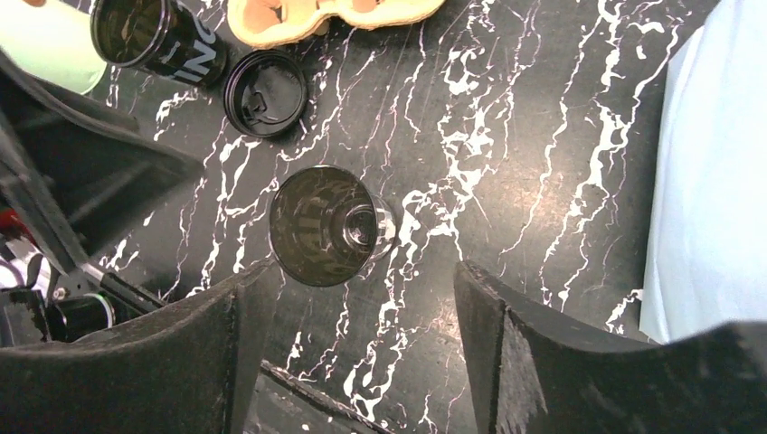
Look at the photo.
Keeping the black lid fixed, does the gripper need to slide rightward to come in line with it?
No.
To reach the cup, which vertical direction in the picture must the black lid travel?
down
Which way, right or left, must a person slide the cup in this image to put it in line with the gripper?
right
